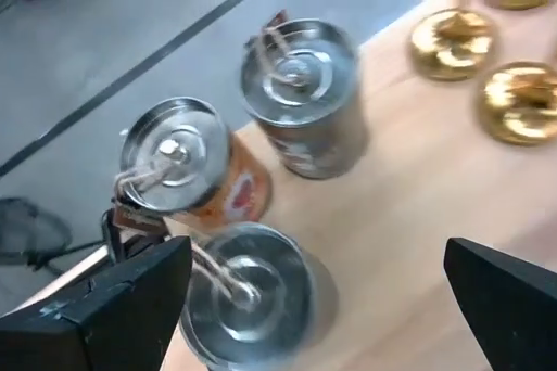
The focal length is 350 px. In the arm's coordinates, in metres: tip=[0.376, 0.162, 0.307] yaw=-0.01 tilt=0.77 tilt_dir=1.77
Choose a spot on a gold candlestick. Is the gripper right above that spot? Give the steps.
Gold candlestick: pixel (454, 34)
Going straight down, the gripper lands at: (345, 310)
Offset right in the picture ≈ 0.097 m
Offset up in the picture ≈ 0.194 m
Picture right, in the arm's axes = (cos(yaw), sin(yaw)) = (cos(-0.01), sin(-0.01)) = (1.000, -0.010)
Picture up, in the arm's axes = (-sin(yaw), cos(yaw)) = (0.010, 1.000)
Move = offset right · picture right + offset up · picture up = 0.097 · (1.000, -0.010) + 0.194 · (0.010, 1.000) = (0.099, 0.193) m
Goal = tip + move = (0.376, 0.162) + (0.099, 0.193) = (0.475, 0.355) m
Length of the move = √(0.099² + 0.193²) = 0.217 m
Lined up (within 0.02 m)? 0.217 ≥ 0.02, so no
